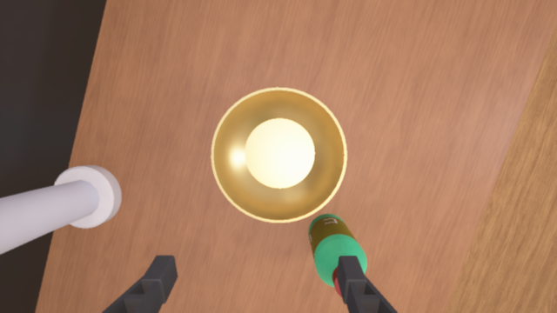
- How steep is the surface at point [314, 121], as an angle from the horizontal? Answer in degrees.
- roughly 47°
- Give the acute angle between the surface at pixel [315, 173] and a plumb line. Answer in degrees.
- roughly 51°
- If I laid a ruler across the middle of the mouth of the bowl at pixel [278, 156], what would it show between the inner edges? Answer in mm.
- roughly 160 mm
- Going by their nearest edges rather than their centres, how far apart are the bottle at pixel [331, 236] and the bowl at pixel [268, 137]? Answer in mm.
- roughly 25 mm
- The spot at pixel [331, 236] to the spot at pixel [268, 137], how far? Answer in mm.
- roughly 155 mm
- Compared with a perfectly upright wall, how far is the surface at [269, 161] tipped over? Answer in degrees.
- roughly 90°
